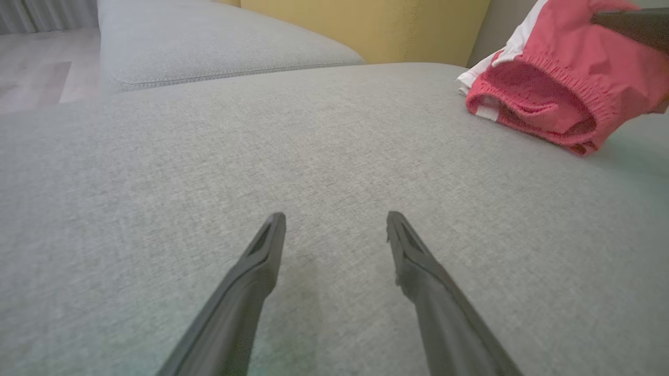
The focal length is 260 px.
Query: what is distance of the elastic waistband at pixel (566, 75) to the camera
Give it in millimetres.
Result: about 202 millimetres
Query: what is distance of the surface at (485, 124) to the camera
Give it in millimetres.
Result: about 247 millimetres
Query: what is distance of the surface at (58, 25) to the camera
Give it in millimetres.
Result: about 2186 millimetres
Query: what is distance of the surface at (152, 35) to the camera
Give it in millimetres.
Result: about 530 millimetres
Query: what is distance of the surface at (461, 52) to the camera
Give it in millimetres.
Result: about 685 millimetres
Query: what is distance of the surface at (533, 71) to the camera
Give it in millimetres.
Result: about 222 millimetres
